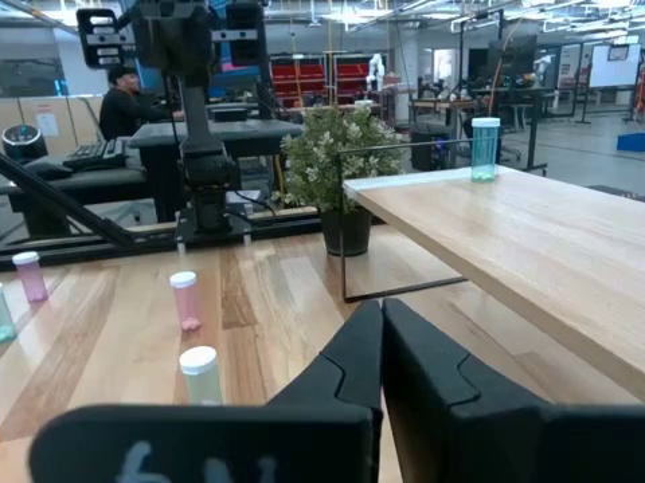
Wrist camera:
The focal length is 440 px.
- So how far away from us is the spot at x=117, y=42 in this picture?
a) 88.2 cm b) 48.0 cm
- b
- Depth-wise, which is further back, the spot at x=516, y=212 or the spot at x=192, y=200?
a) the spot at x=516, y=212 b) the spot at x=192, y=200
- b
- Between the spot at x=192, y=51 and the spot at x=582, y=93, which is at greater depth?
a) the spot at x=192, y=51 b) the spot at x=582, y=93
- b
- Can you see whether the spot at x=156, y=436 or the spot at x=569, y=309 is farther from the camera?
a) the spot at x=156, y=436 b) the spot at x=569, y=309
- b
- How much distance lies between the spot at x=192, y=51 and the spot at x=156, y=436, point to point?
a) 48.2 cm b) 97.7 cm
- a
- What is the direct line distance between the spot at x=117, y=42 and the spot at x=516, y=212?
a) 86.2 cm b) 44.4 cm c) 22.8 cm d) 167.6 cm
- b
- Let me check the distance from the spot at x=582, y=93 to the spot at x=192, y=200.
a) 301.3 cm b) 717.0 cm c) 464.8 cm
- c
